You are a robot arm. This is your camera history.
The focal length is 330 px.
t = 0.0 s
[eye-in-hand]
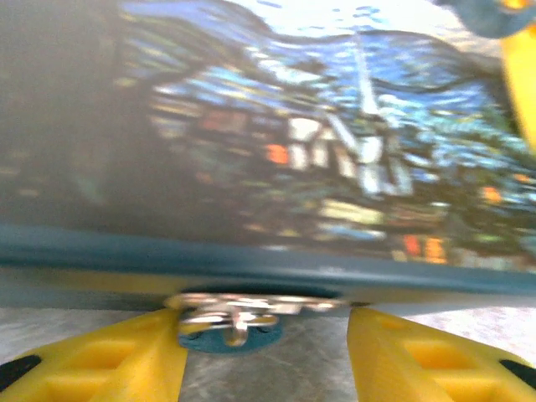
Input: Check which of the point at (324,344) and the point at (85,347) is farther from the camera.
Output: The point at (324,344).
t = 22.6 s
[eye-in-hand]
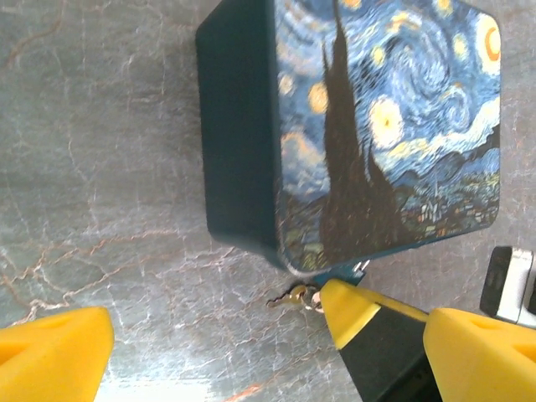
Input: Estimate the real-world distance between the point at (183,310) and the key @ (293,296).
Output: 7.4 cm.
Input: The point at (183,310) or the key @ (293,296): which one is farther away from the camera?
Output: The key @ (293,296).
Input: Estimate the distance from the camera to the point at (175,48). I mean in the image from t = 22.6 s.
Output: 17.0 cm.
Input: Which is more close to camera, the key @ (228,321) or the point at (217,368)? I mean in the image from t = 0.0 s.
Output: The key @ (228,321).
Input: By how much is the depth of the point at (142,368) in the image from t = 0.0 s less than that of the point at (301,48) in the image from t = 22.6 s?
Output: 5.7 cm.
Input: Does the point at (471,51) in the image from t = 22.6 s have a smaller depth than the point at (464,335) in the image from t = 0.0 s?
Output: No.
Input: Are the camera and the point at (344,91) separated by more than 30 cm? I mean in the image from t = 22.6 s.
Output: No.
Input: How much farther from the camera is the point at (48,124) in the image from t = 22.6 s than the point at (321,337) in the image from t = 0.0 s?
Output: 3.3 cm.
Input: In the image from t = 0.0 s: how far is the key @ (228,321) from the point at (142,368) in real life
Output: 1.9 cm.
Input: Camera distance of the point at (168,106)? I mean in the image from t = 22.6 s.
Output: 17.0 cm.
